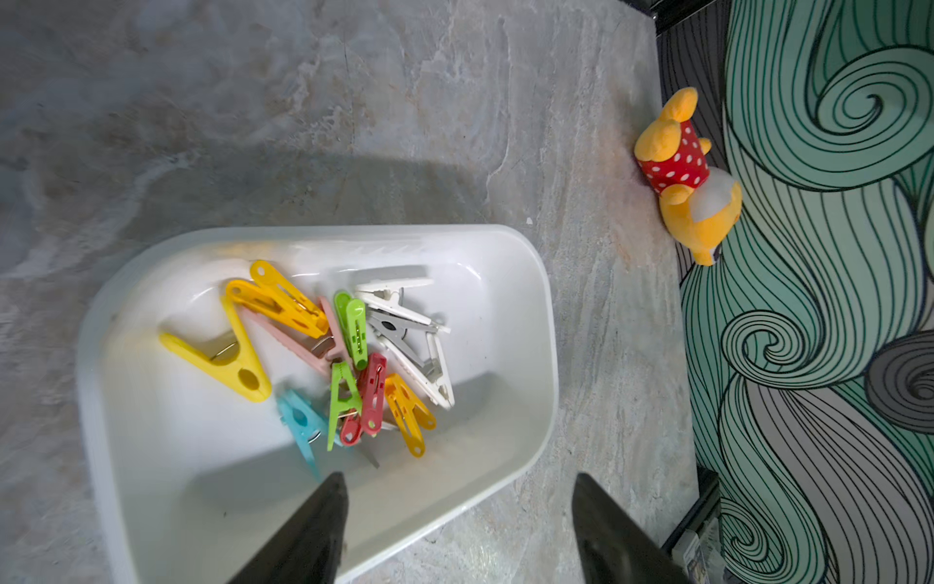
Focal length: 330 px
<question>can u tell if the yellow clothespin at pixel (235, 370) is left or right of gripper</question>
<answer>Left</answer>
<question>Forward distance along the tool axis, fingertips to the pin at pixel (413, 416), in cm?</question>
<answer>About 11.9cm</answer>
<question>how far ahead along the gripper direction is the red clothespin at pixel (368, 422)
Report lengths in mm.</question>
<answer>About 92mm</answer>
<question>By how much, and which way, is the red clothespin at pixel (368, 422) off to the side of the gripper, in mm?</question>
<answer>Left by 60mm</answer>
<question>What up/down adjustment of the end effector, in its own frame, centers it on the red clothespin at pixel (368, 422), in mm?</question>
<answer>Down by 74mm</answer>
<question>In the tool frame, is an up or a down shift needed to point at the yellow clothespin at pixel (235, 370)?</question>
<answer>Down</answer>
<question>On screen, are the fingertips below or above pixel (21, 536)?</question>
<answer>Above</answer>
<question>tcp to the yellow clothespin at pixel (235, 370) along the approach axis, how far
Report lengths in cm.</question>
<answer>About 8.3cm</answer>
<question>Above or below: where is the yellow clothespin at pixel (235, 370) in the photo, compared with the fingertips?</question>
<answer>Above</answer>
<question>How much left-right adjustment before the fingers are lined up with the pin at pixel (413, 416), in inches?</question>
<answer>Left by 1.4in</answer>
